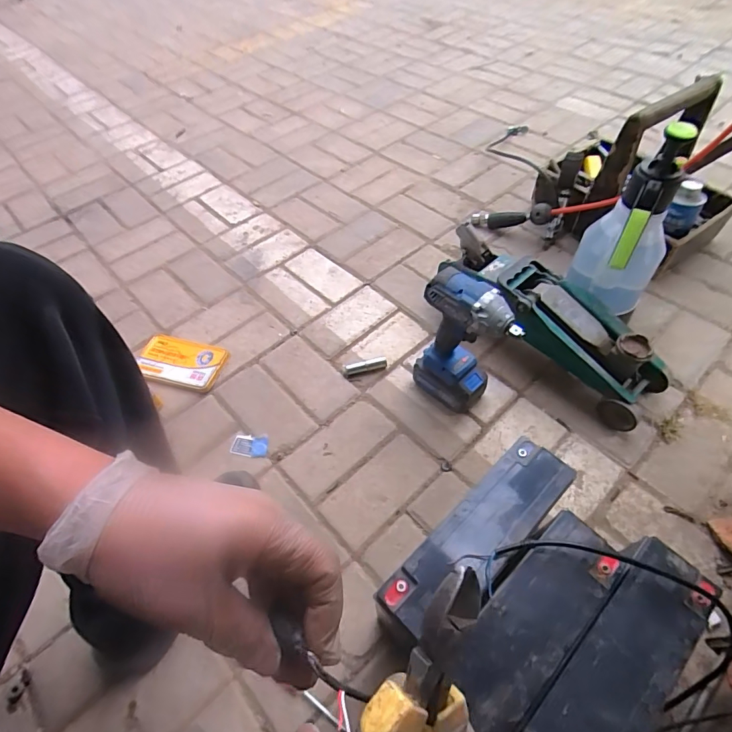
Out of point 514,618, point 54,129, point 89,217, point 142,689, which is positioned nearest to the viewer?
point 514,618

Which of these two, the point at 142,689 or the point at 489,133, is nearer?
the point at 142,689

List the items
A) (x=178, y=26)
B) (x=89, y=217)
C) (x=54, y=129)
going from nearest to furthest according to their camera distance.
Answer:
(x=89, y=217) < (x=54, y=129) < (x=178, y=26)

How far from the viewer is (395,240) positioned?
3.306ft

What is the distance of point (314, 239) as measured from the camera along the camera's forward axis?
3.421 feet

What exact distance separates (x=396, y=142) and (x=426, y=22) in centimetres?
114.6

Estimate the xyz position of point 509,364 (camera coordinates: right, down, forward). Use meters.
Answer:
(0.264, -0.003, 0.785)

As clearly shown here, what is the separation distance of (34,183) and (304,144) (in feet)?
2.682

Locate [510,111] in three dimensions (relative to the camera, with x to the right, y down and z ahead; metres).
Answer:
(0.447, -0.787, 1.318)

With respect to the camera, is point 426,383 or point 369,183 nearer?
point 426,383

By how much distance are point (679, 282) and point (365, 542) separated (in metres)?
0.813

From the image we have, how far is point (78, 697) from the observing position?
52.2cm

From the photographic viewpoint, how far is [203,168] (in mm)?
1264

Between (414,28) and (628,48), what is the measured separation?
88.0cm

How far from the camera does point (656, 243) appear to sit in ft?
2.295

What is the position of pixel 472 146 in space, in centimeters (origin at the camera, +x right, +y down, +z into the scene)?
(31.2, -64.5, 125.3)

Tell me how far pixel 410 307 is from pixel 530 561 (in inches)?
21.97

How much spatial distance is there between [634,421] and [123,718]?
2.603ft

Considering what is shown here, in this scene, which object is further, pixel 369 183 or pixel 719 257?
pixel 369 183

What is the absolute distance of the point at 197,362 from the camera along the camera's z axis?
812 millimetres

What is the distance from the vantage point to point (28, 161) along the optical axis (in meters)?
1.352

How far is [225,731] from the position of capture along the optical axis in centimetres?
49.4

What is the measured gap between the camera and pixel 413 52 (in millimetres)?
1750
